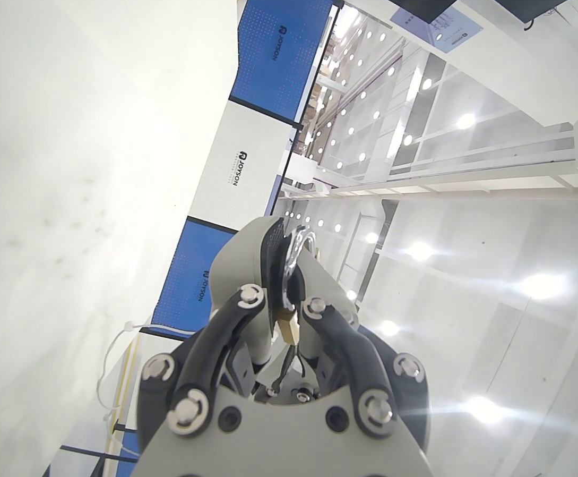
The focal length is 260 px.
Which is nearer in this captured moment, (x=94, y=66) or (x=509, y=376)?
(x=94, y=66)

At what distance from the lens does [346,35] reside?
12.288 m

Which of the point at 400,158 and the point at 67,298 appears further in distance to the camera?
the point at 400,158

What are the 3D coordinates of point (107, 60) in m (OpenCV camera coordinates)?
(-0.105, -0.103, 0.140)

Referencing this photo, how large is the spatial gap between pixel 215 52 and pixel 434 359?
8.824 m

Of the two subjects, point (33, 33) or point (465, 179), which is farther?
point (465, 179)

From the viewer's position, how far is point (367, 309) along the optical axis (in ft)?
33.256

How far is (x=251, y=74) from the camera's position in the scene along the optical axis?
9.016 feet

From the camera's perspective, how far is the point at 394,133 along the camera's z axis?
10.245 m

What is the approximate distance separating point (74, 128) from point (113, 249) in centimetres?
13.4

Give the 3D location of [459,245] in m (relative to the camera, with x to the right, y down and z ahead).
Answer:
(5.070, 0.212, 7.405)

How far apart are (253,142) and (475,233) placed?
23.372 feet

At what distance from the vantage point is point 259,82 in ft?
9.096

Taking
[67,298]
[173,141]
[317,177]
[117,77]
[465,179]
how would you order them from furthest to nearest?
[317,177]
[465,179]
[173,141]
[67,298]
[117,77]

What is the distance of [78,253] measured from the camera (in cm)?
18.1

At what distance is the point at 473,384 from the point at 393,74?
11.985m

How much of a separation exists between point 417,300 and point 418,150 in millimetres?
5477

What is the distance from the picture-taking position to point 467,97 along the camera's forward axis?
8.050 metres

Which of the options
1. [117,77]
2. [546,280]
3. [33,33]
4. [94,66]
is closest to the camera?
[33,33]

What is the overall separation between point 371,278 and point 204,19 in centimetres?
1095.1

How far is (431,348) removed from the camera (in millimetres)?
7254

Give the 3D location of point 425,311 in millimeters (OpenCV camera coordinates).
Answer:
(4275, 2259, 7766)

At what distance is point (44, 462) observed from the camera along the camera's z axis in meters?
0.228
